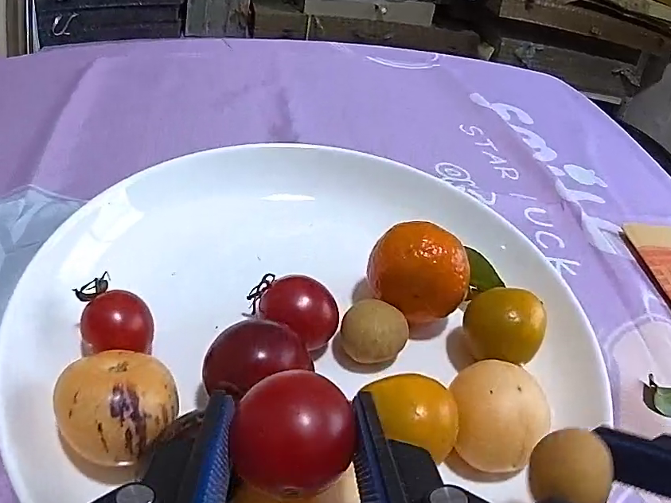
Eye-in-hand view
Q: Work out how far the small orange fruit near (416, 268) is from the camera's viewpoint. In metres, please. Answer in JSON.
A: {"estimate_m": 0.20}
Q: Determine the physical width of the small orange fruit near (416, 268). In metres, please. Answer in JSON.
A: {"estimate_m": 0.05}
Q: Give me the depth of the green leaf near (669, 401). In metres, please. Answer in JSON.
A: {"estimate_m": 0.21}
